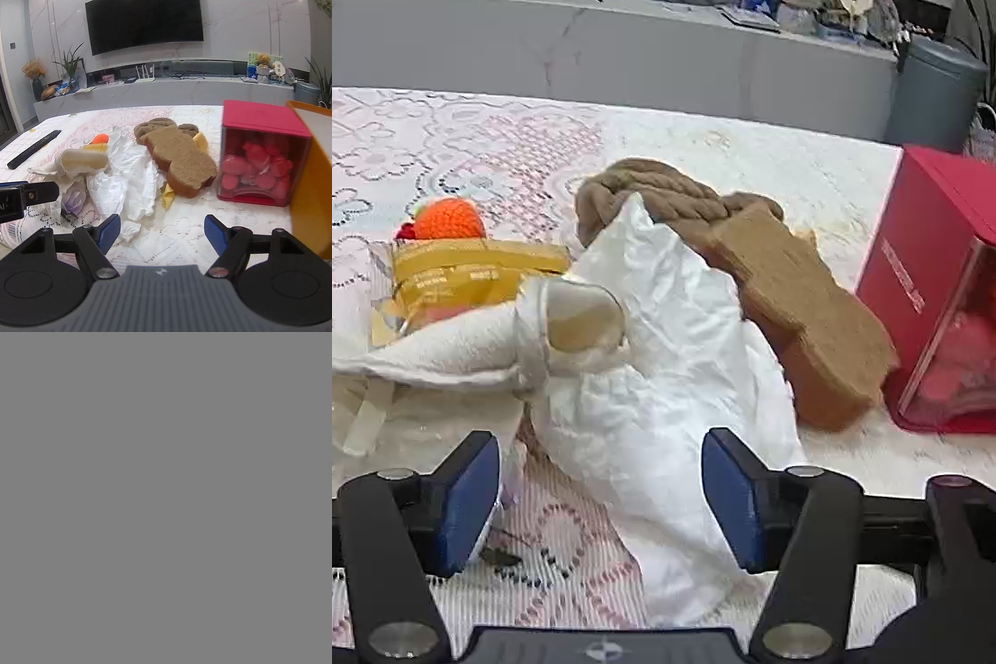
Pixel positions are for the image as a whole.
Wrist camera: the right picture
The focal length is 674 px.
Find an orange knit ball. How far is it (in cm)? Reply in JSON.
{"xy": [447, 220], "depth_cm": 35.5}
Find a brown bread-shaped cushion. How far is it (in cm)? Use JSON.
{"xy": [808, 303], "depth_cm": 31.3}
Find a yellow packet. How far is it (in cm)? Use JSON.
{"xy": [457, 276], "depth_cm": 31.2}
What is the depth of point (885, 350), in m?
0.323
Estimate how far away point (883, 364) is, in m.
0.314
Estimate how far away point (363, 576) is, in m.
0.072
